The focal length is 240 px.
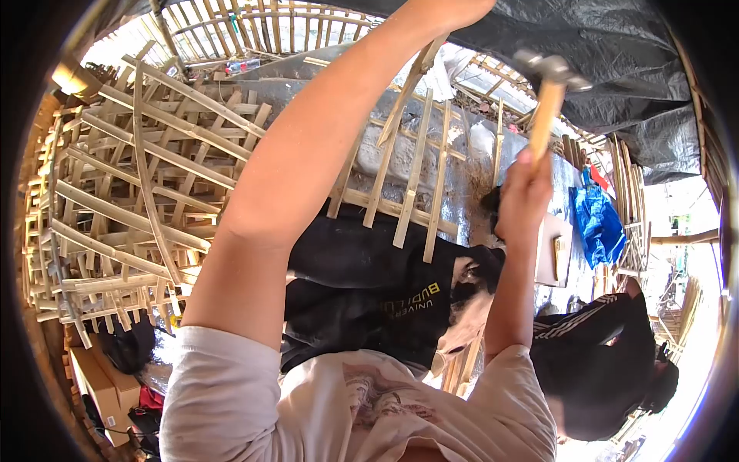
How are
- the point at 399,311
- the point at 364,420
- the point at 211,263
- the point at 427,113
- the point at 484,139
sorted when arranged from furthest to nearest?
the point at 484,139 → the point at 427,113 → the point at 399,311 → the point at 364,420 → the point at 211,263

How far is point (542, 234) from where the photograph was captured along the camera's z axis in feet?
2.178

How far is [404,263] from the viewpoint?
1.669 ft

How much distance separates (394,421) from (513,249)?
0.239 metres

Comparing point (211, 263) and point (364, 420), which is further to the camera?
point (364, 420)

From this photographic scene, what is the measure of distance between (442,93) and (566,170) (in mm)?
734

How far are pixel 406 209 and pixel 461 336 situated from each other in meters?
0.315

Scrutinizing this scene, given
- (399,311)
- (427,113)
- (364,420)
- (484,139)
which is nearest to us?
(364,420)

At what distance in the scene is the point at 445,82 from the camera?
0.873 metres

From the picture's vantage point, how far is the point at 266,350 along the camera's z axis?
0.497 ft

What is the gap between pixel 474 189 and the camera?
0.717m

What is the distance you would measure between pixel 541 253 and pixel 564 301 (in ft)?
1.484

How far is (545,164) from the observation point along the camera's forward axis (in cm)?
20.5

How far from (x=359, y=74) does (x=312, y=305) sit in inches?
16.22

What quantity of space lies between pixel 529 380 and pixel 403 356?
28.3 centimetres

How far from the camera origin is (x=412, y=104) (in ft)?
2.212

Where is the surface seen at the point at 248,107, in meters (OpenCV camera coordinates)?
(-0.318, -0.328, 0.463)

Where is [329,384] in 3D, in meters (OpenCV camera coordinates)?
(-0.058, 0.183, 0.252)

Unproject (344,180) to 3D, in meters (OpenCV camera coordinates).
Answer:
(-0.069, -0.126, 0.501)

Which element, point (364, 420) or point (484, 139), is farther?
point (484, 139)

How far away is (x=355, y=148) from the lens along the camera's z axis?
53.3 centimetres

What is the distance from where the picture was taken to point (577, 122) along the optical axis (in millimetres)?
979
